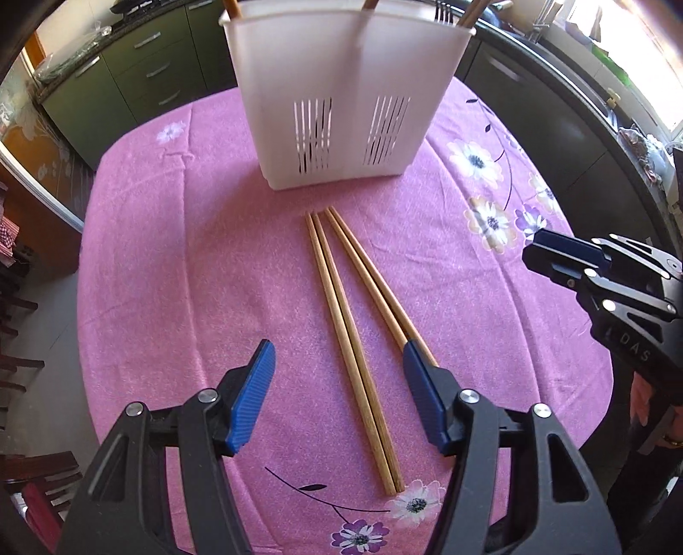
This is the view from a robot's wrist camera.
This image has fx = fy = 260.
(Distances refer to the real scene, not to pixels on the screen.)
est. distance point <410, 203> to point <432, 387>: 18.4 centimeters
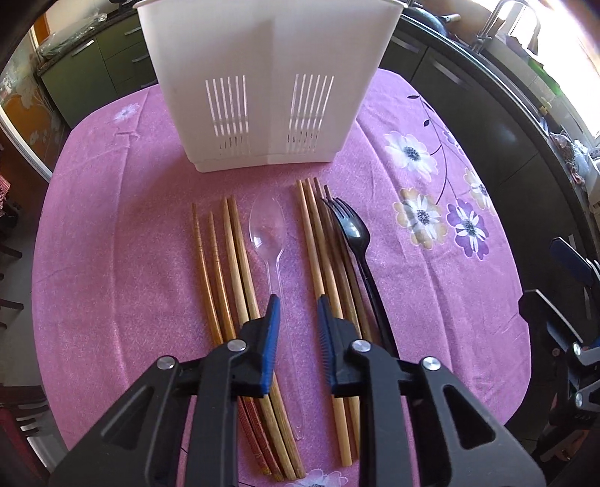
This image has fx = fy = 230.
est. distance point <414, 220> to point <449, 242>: 4.6 centimeters
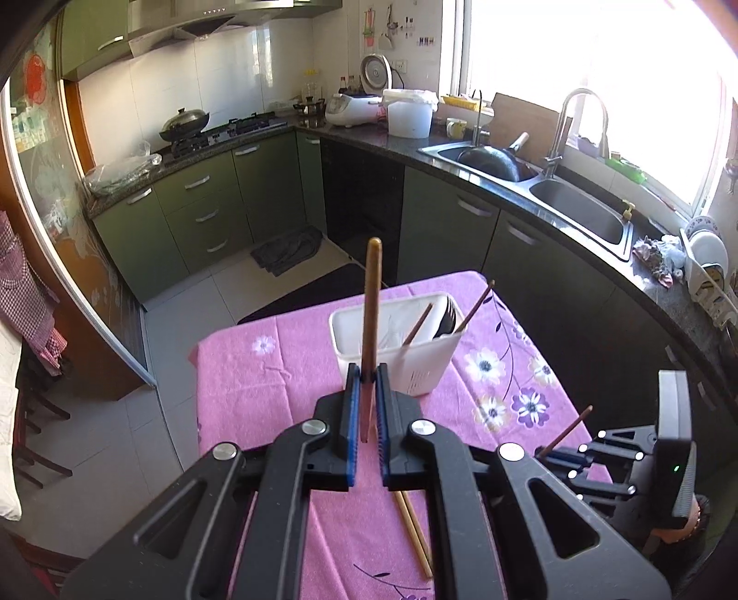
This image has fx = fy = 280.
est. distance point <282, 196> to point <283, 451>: 182.4 centimeters
